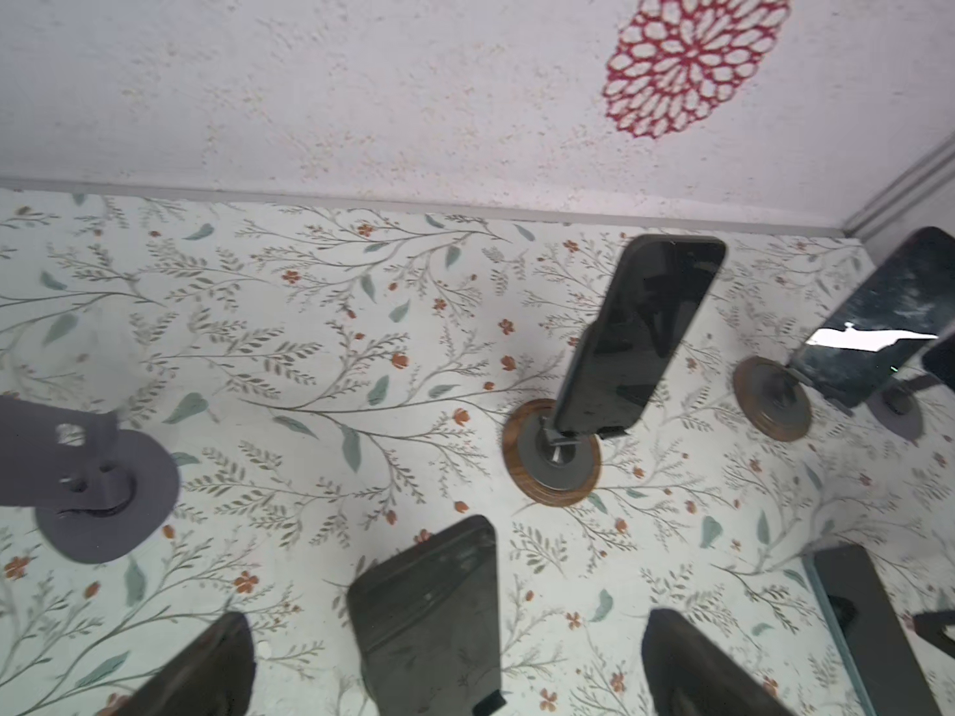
> Would turning the camera left reduce the error in centring the dark phone located at x=667, y=269?
No
> Moving the dark phone located at x=667, y=269 which way, left or right, would make it less off-centre in the picture?
Left
> Which thirds line could the phone stand located at x=95, y=477 reach without crossing the centre of the frame: right or left?
Left
> With pixel x increasing to the right, is the image centre's x minus the phone stand located at x=95, y=477's x-coordinate positive or negative?
Positive
